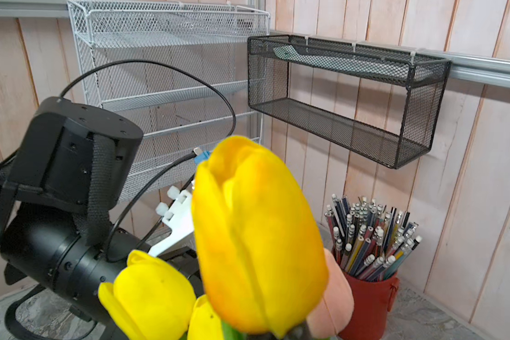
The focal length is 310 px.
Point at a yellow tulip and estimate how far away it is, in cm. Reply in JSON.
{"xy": [149, 299], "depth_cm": 14.7}
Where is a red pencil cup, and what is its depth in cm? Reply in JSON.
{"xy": [373, 295], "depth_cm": 42.8}
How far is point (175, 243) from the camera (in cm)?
23.3
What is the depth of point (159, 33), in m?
0.53
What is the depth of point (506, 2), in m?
0.41
